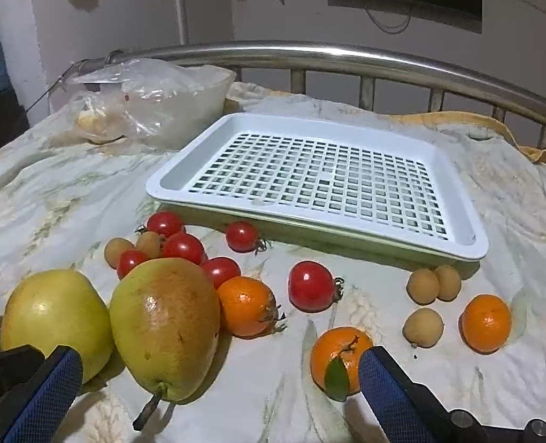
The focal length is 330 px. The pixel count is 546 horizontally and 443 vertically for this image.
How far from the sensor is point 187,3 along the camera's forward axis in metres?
1.07

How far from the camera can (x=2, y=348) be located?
12.7cm

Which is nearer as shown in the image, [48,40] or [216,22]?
[48,40]

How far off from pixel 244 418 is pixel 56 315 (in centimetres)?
11.5

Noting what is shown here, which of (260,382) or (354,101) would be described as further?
(354,101)

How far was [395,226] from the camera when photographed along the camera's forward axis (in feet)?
0.97

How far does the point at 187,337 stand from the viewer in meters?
0.15

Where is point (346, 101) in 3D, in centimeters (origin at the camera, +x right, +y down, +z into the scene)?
(37.5, -58.7, 151.7)

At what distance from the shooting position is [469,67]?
4.207ft

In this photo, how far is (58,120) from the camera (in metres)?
0.46

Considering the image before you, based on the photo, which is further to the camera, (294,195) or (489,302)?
(294,195)

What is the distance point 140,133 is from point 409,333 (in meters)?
0.39

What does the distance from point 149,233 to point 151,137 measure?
0.21m

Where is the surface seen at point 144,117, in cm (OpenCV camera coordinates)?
(-16.2, -13.9, 39.1)

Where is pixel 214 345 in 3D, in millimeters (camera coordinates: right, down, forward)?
(-30, 66, 164)

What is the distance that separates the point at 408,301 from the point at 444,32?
1.59 metres

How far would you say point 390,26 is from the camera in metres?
1.31

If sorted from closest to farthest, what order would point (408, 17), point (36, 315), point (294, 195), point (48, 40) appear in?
point (36, 315), point (294, 195), point (48, 40), point (408, 17)

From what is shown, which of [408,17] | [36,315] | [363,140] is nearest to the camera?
[36,315]

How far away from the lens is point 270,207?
0.854 feet

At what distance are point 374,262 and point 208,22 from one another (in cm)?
140.1

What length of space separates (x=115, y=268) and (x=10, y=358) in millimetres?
151

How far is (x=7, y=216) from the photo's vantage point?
29.2 cm
